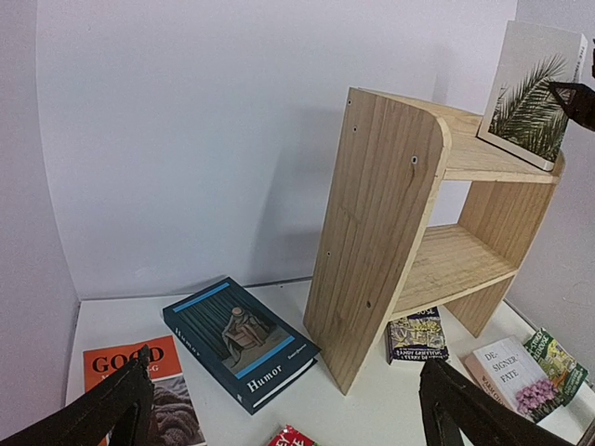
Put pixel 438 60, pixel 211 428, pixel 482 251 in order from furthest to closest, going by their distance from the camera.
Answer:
pixel 438 60 → pixel 482 251 → pixel 211 428

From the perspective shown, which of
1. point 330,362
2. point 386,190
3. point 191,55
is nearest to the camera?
point 386,190

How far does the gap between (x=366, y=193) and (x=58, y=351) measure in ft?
1.93

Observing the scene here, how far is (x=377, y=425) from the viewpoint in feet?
1.47

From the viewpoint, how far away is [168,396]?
416 mm

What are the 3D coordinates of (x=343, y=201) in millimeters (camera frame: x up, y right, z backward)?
(25, 83, -477)

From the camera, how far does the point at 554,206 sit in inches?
26.03

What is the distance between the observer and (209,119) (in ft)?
1.79

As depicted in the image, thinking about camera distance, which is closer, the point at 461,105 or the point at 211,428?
the point at 211,428

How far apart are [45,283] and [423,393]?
58.0 cm

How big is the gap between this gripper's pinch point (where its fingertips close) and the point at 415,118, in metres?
0.31

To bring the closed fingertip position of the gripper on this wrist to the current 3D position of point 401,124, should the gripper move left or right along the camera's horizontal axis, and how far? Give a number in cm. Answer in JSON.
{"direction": "right", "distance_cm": 13.1}

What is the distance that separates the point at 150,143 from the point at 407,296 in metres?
0.50

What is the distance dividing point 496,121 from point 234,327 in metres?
0.66

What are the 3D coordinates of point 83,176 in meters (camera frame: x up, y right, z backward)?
(0.077, -0.381, -0.499)

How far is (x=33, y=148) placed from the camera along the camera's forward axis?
0.40 m

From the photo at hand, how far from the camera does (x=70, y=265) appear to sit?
0.56 m

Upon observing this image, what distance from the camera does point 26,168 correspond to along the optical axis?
14.95 inches

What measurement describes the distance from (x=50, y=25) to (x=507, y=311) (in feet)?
4.06

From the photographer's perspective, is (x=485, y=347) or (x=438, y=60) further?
(x=438, y=60)

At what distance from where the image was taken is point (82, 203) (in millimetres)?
521

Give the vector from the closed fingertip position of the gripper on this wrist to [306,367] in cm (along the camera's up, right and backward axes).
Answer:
(-22.7, 3.3, -45.5)

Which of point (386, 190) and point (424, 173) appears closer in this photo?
point (424, 173)

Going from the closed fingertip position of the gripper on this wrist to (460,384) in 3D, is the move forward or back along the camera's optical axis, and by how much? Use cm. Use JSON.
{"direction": "back", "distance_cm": 2.1}

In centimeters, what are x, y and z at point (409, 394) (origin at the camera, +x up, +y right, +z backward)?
(-33.5, 22.9, -50.8)

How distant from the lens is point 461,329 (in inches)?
26.45

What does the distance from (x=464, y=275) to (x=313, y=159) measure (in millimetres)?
385
